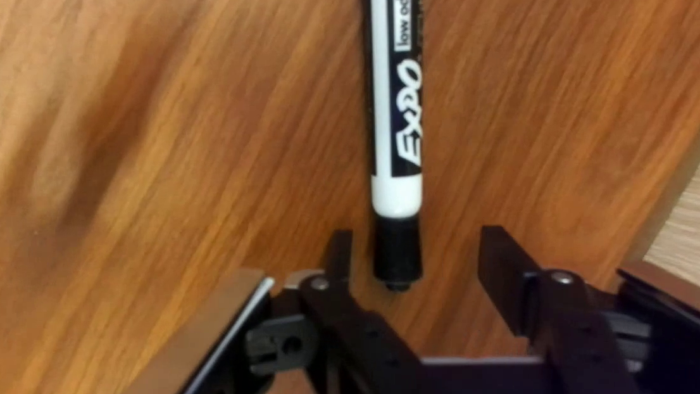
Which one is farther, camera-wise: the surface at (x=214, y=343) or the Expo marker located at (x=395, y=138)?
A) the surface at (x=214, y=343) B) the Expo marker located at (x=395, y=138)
B)
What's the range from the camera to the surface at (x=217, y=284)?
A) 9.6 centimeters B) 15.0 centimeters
B)
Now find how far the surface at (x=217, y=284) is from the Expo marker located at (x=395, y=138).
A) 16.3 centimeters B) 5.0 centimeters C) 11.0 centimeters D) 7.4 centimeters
D)
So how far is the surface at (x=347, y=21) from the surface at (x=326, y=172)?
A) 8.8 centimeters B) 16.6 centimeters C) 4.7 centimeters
C)
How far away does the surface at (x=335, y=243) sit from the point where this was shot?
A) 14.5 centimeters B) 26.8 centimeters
A)
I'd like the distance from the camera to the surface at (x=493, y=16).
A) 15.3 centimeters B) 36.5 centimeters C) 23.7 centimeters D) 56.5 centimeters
A)
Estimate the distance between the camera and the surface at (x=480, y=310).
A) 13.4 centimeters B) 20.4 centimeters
A)
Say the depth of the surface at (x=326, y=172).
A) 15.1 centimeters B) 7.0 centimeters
A)
